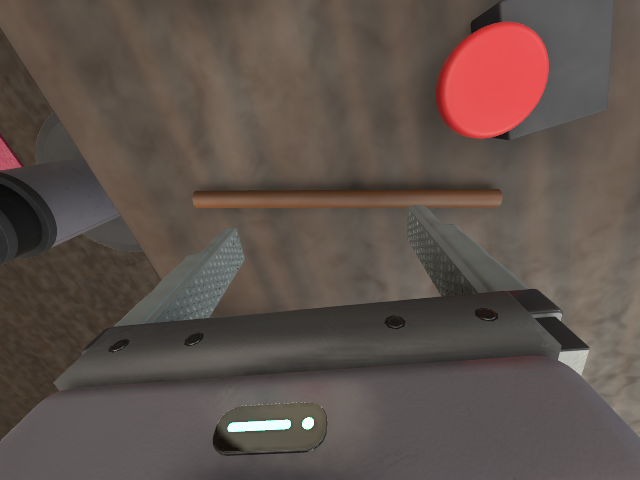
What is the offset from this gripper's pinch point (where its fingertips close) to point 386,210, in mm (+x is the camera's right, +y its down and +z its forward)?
(59, -23, 69)

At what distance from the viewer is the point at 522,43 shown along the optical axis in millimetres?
143

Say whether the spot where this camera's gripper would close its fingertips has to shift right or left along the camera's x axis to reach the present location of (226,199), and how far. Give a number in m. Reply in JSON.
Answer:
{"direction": "left", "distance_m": 0.082}

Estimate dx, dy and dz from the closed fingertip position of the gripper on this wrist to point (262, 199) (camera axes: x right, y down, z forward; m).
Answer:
(-0.050, -0.031, 0.055)

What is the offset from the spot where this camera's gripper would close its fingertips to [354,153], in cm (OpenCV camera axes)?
(2.8, -6.9, 5.0)

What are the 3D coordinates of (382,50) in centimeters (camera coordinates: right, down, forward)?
(4.6, -13.9, 20.6)

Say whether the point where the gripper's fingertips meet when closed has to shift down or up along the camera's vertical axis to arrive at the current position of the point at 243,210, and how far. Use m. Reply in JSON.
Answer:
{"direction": "up", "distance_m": 0.024}

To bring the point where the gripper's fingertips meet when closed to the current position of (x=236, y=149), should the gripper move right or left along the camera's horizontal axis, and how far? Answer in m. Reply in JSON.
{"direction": "left", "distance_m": 0.073}

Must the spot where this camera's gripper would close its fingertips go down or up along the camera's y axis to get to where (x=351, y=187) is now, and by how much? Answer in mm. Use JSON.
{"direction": "up", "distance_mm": 43}

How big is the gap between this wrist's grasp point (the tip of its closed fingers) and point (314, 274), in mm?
108

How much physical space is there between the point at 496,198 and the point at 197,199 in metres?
0.251

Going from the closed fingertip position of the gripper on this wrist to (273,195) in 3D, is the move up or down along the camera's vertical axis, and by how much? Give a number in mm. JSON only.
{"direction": "up", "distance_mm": 34}

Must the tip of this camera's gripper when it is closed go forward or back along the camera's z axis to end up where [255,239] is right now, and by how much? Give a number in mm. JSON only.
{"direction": "forward", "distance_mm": 88}

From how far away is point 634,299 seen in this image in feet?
0.913

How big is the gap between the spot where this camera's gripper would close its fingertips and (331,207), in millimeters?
63

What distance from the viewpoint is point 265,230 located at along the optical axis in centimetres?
26.9

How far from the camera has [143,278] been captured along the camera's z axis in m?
1.197

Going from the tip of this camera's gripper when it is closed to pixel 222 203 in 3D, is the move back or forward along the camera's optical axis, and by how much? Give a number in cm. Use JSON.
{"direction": "forward", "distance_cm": 5.8}
